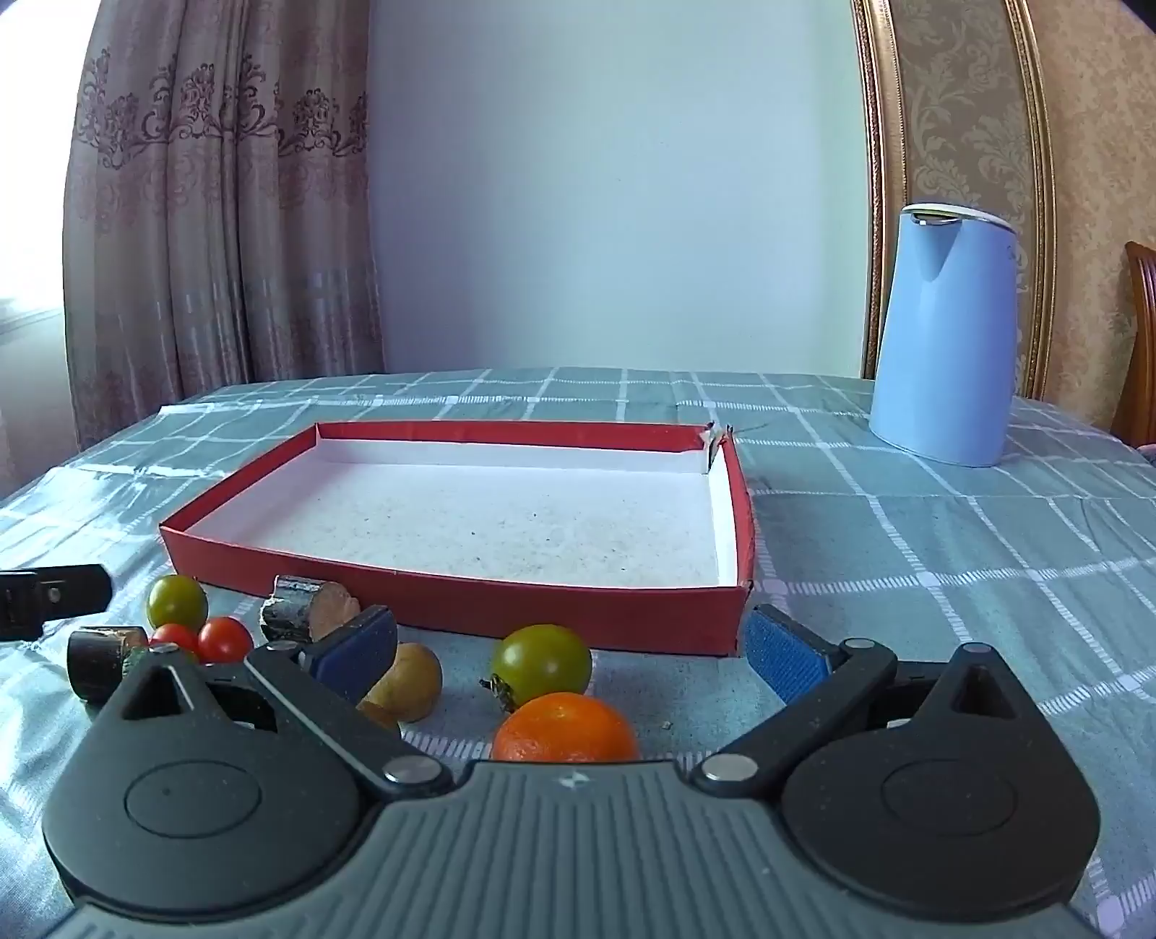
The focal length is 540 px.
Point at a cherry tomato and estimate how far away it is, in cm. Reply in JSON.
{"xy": [222, 640], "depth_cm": 18.8}
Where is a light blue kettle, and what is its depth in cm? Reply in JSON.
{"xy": [945, 373], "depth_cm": 38.0}
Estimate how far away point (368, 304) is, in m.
1.358
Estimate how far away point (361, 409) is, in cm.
56.1
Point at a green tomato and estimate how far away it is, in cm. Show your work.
Pixel: (540, 660)
Edge pixels: (490, 676), (588, 650)
Span in the image = sqrt((588 - 490)^2 + (676 - 650)^2) = 101 px
Actual span ≈ 3.6 cm
Distance from the camera = focal length * actual span / span in the image = 540 * 3.6 / 101 = 19.2 cm
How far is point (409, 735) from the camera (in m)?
0.173
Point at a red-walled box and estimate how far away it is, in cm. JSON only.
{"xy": [615, 533], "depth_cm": 30.4}
